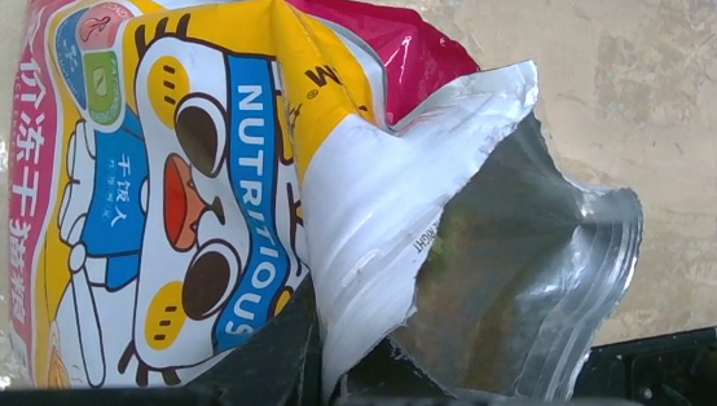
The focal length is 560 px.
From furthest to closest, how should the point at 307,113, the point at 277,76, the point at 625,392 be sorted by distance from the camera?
1. the point at 625,392
2. the point at 277,76
3. the point at 307,113

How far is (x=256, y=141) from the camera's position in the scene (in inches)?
5.75

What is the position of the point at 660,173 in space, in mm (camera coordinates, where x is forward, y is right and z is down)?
(554, 305, -29)

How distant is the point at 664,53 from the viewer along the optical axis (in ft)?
1.815

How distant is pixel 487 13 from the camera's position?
0.475 m

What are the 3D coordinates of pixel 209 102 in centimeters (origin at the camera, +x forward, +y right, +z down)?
(15.2, -4.1, -2.8)

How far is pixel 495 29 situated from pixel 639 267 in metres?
0.276

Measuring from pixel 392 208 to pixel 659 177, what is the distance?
54.0 centimetres

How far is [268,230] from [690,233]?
22.16 inches

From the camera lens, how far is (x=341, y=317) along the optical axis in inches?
3.75

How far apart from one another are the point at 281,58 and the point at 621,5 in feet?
1.658

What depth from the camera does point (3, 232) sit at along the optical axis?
1.142 feet

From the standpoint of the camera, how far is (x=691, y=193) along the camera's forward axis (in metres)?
0.570

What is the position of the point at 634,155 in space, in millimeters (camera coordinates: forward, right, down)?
(540, 271, -46)

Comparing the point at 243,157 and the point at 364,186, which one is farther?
the point at 243,157

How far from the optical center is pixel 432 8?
17.92 inches

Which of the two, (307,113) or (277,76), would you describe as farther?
(277,76)

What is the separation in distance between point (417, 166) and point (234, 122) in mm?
62

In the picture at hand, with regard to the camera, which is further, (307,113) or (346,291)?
(307,113)

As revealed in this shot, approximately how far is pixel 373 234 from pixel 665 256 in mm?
555

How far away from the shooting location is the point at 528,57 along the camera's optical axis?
491mm

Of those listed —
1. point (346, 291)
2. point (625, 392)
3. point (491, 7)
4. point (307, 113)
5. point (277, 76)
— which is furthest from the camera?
point (625, 392)

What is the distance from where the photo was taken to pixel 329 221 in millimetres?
103
